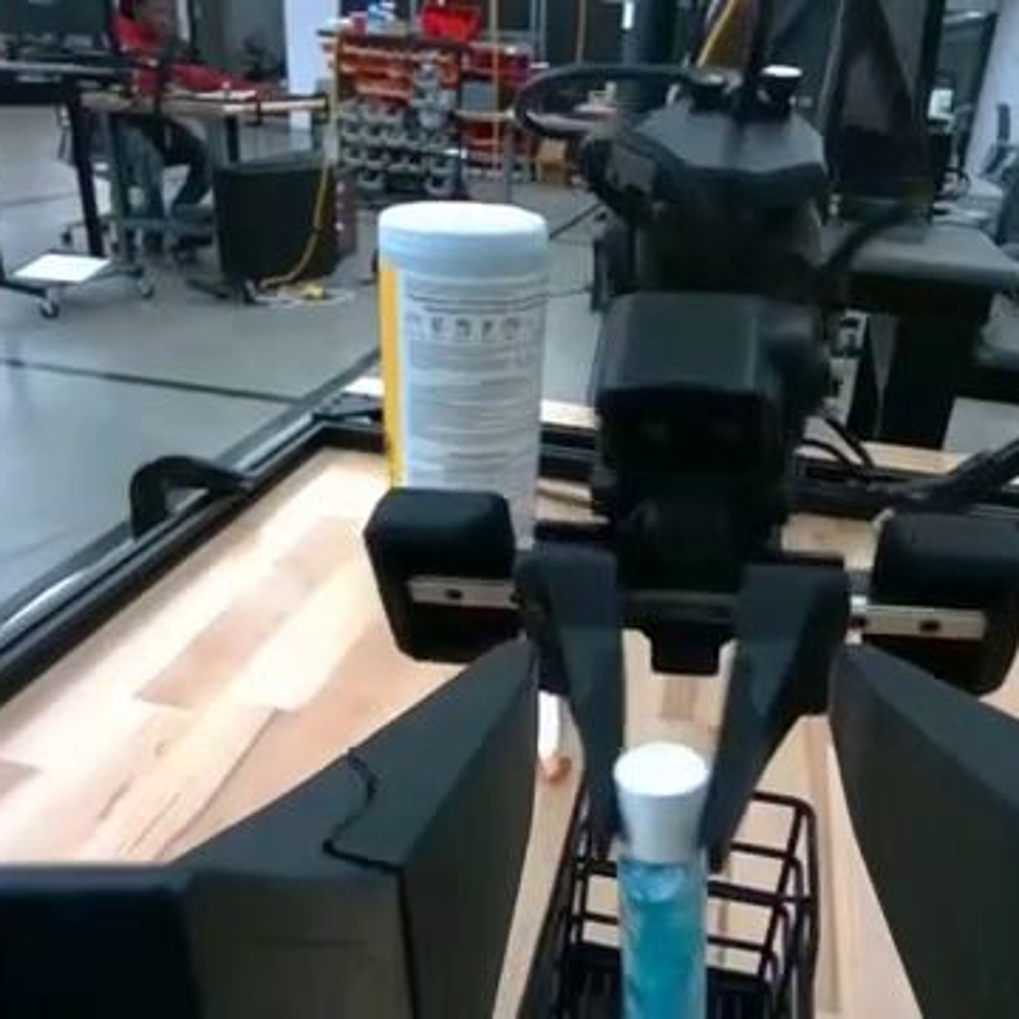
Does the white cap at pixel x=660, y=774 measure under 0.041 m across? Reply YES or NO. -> YES
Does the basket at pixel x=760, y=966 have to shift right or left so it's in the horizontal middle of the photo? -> left
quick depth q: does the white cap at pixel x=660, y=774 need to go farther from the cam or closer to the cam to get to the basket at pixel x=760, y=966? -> farther
